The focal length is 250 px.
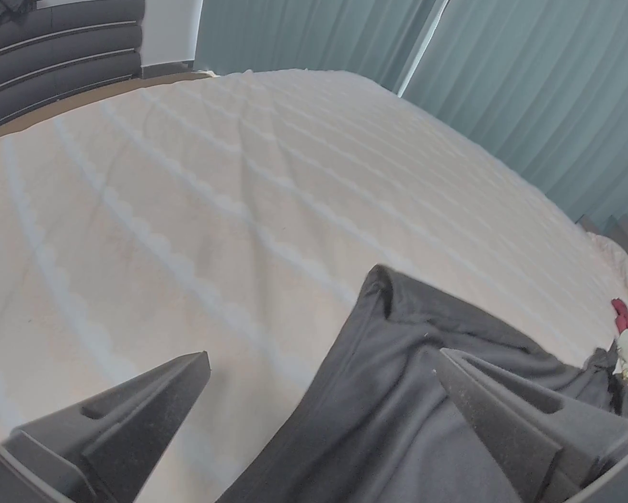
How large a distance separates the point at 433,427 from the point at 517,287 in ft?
0.903

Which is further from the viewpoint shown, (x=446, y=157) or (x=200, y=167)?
(x=446, y=157)

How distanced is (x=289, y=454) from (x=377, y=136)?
0.533 metres

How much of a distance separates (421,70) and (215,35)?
147.7cm

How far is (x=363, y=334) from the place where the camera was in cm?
18.0

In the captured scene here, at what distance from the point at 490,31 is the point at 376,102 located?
0.880 m

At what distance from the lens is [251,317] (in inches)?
6.70

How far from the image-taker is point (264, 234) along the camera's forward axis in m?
0.221

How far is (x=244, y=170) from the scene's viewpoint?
270 millimetres

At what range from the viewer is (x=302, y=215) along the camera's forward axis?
253mm

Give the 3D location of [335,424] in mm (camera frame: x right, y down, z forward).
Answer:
(12, 105, 133)

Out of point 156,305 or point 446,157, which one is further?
point 446,157

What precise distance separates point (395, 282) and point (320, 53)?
156.8cm

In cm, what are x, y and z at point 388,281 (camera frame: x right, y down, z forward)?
(6.4, 2.7, 21.0)

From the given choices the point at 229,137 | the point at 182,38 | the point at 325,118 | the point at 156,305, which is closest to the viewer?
the point at 156,305

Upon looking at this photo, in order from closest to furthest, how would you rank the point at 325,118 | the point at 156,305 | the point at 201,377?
the point at 201,377 < the point at 156,305 < the point at 325,118

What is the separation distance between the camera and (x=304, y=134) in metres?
0.379

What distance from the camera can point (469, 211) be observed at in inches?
15.88

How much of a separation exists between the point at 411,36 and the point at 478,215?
1.184m

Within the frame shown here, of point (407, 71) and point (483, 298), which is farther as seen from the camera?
point (407, 71)

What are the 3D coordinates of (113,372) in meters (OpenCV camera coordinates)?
(-0.119, 0.074, 0.116)

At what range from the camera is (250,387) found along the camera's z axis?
141 mm

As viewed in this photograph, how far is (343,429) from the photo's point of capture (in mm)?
133
